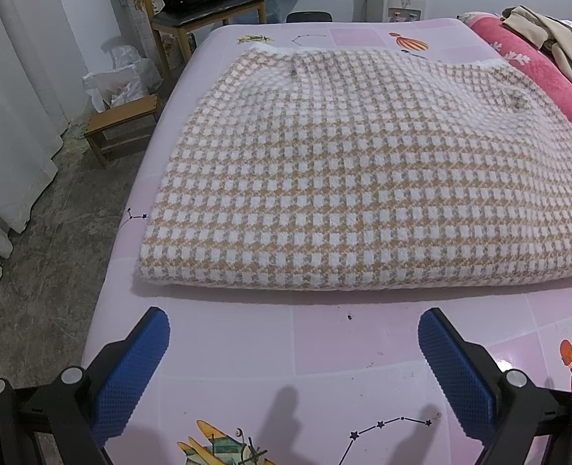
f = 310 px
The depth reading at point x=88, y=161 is 108.8 cm.
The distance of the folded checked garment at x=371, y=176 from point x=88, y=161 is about 127.8 cm.
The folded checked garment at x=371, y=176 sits 21.0 cm from the camera.
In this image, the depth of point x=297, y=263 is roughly 20.3 cm.
